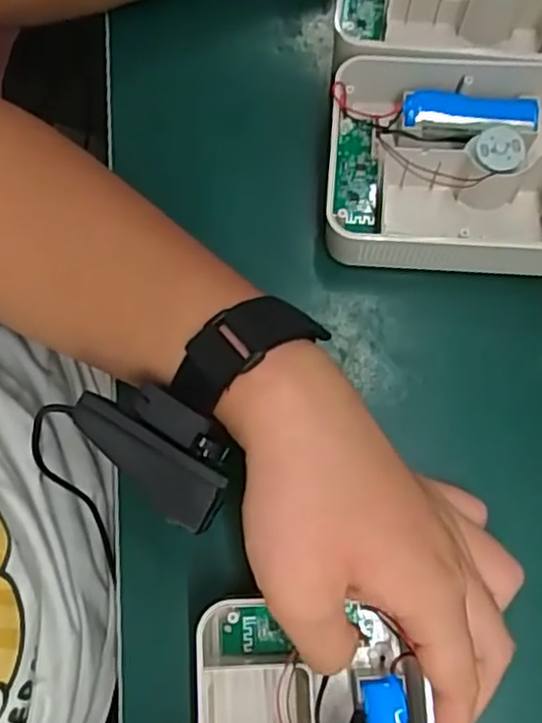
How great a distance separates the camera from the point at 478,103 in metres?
0.355

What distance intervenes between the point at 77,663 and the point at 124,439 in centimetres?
17.3

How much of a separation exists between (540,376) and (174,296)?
0.197m

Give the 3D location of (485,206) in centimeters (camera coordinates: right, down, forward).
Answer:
(11.4, -8.2, 36.6)

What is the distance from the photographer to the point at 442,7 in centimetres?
37.7

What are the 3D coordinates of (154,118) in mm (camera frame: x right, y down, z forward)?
(-71, -148, 423)

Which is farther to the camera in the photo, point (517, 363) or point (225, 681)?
point (517, 363)

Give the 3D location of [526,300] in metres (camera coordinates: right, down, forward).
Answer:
(0.133, -0.032, 0.360)

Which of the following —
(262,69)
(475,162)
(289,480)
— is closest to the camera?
(289,480)

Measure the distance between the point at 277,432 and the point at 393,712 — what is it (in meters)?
0.138

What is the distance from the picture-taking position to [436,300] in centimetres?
36.3

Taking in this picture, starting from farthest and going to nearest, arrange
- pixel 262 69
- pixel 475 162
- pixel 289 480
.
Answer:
pixel 262 69 > pixel 475 162 > pixel 289 480

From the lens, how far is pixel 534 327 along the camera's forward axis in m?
0.359

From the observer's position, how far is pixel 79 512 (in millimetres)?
419

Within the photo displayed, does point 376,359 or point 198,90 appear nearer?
point 376,359

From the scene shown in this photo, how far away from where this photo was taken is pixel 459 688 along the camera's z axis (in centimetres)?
26.8

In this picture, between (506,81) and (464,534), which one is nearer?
(464,534)

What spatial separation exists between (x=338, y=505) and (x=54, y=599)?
0.201m

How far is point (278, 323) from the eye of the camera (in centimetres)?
27.3

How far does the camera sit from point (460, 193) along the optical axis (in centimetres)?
36.1

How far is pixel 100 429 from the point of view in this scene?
0.911 ft

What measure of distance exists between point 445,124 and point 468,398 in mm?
141

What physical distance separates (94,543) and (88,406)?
0.569 ft
